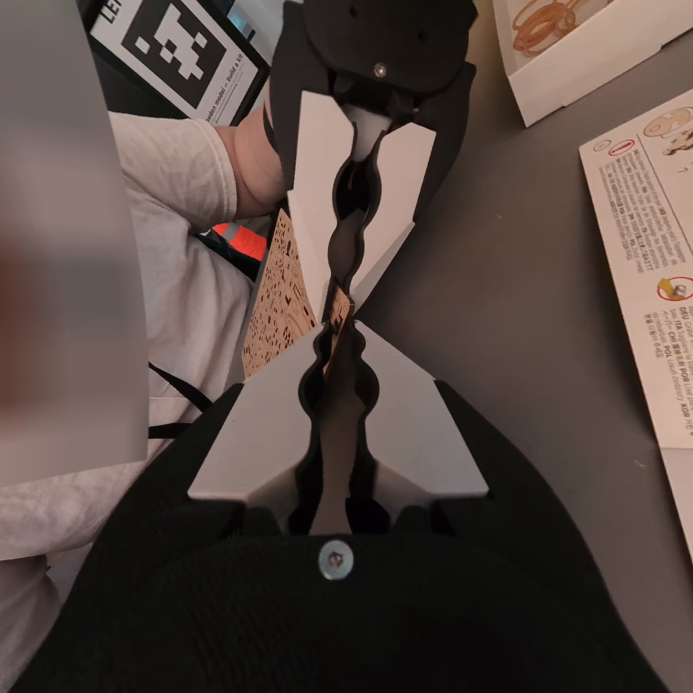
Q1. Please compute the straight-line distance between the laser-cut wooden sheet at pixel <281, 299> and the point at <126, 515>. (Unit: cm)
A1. About 18.9 centimetres, straight-line.

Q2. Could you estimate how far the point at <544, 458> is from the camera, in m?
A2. Approximately 0.120 metres.

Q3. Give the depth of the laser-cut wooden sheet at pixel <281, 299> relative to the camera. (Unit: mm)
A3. About 235 millimetres.

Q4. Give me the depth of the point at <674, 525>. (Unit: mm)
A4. Estimated at 92 millimetres.

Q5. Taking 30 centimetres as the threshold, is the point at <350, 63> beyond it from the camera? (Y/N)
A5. N.

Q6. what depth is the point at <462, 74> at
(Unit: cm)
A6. I'd estimate 14.1 centimetres.

